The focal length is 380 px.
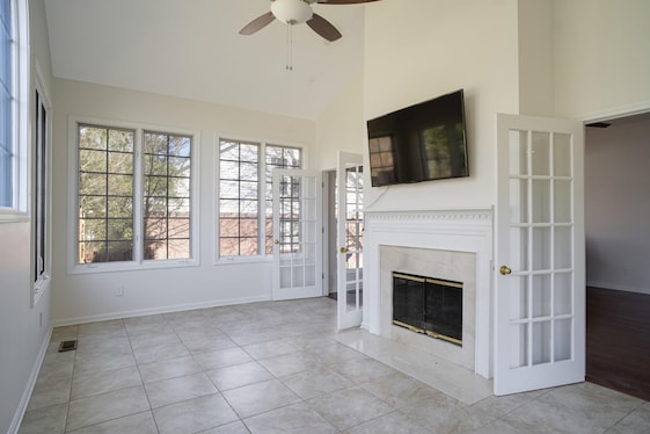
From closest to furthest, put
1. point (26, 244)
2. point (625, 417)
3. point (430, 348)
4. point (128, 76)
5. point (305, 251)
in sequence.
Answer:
point (625, 417) < point (26, 244) < point (430, 348) < point (128, 76) < point (305, 251)

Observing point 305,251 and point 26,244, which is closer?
point 26,244

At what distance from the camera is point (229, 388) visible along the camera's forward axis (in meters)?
3.01

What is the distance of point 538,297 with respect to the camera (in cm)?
296

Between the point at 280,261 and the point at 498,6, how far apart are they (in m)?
4.52

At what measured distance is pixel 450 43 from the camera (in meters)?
3.44

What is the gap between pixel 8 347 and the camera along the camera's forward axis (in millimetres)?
2365

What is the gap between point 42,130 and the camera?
424 centimetres

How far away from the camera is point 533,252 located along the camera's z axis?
9.72 feet

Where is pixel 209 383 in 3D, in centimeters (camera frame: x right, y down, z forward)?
(-92, 132, 310)

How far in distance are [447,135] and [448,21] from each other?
1.10 m

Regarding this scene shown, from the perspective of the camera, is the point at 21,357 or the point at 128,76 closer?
the point at 21,357

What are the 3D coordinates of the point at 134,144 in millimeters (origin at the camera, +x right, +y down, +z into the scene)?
(-2559, -983, 5259)

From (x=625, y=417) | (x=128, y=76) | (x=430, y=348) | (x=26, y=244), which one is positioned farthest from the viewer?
(x=128, y=76)

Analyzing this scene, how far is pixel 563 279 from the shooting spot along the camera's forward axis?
2981mm

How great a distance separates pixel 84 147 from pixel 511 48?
16.5 ft

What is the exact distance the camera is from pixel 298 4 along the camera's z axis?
9.14ft

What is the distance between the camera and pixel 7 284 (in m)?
2.38

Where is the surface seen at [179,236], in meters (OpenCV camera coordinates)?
(-2.09, 0.27, 5.59)

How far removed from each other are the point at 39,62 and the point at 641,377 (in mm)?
5897

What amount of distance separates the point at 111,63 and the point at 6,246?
3.21m

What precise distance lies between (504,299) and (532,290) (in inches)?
12.2

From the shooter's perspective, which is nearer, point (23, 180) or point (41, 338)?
point (23, 180)
